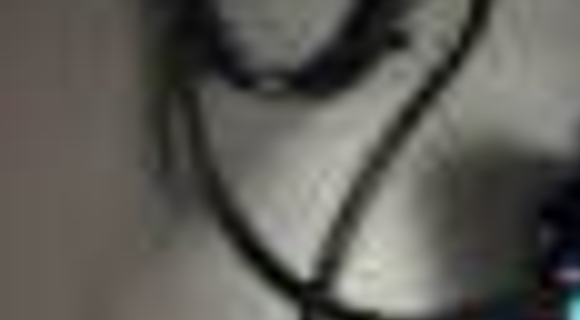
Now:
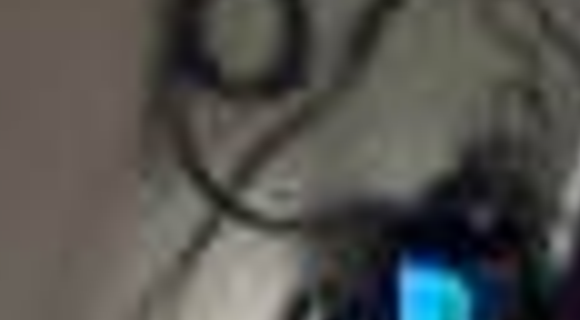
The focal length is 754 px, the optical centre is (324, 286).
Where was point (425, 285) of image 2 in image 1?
out of view
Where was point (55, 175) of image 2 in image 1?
[35, 317]
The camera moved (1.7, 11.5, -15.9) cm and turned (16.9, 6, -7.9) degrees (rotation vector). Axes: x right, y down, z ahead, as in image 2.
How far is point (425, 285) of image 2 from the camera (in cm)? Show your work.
Same point in image 1: out of view, so can't triangulate
Estimated depth: about 46.2 cm
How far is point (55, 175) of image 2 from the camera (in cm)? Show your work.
Same point in image 1: (35, 317)
Lens distortion: too large to triangulate
Estimated depth: about 36.2 cm
